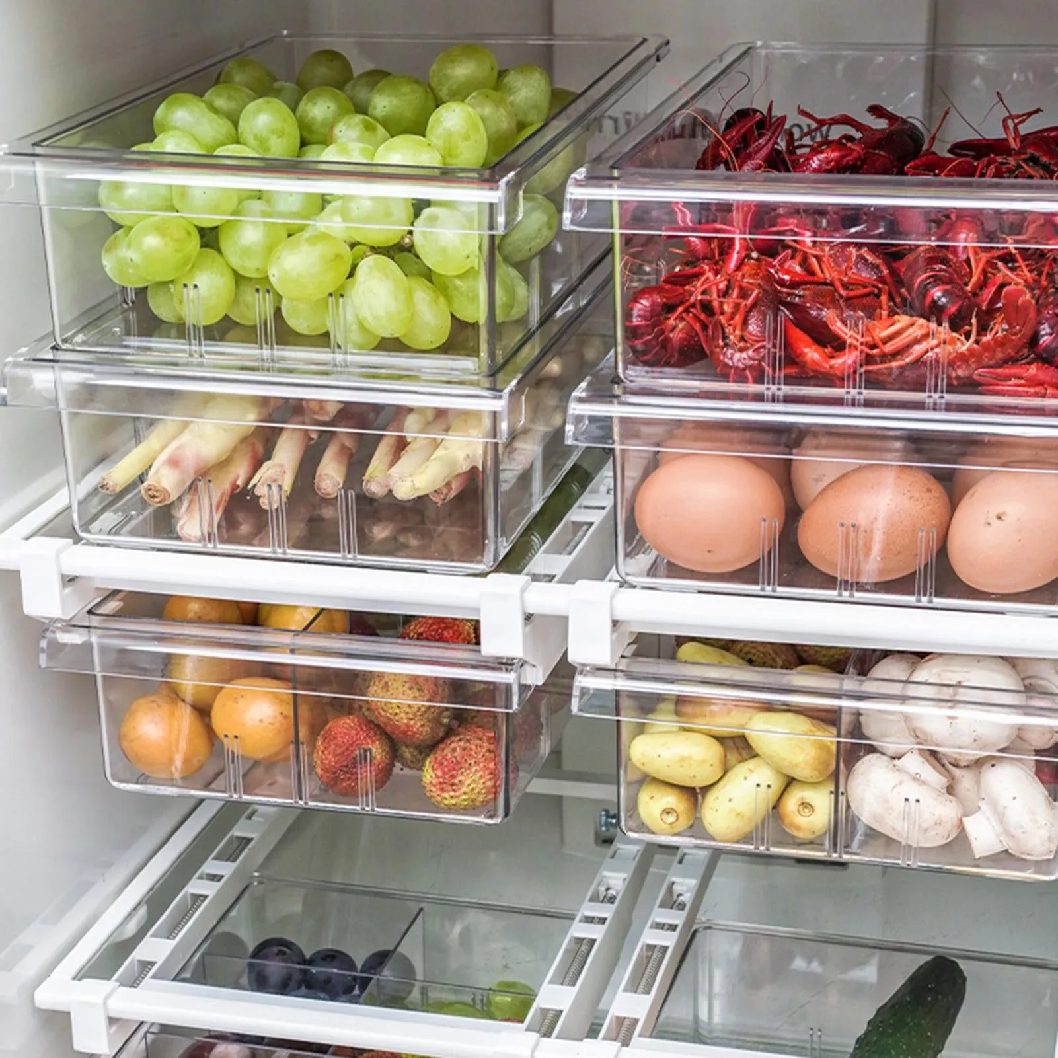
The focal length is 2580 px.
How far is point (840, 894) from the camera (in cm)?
120.9
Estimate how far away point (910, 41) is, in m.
1.142
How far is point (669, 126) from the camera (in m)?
1.005
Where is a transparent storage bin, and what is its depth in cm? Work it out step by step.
Position in the image: (301, 198)
Endpoints: (47, 251), (639, 108)
Span in the image = √((639 - 47)² + (251 - 108)²) = 609 px
Real span ≈ 22.9 cm
Distance from the camera = focal length · real span / span in the image = 2580 · 22.9 / 609 = 97.0 cm
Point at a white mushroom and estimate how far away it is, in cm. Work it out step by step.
Position in the image: (963, 705)
Endpoints: (905, 713), (1024, 702)
Span in the image = √((1024 - 905)² + (713 - 702)²) = 120 px
Real span ≈ 4.5 cm
Distance from the camera = focal length · real span / span in the image = 2580 · 4.5 / 120 = 96.8 cm
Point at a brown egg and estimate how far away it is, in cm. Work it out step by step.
Position in the image: (874, 523)
Endpoints: (801, 549), (947, 496)
Span in the image = √((947 - 801)² + (549 - 496)²) = 155 px
Real span ≈ 5.6 cm
Distance from the camera = focal length · real span / span in the image = 2580 · 5.6 / 155 = 93.2 cm
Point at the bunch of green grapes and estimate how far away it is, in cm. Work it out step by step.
Position in the image: (336, 234)
Endpoints: (104, 246), (573, 166)
Span in the image = √((573 - 104)² + (246 - 166)²) = 476 px
Real span ≈ 17.7 cm
Distance from the camera = focal length · real span / span in the image = 2580 · 17.7 / 476 = 95.9 cm
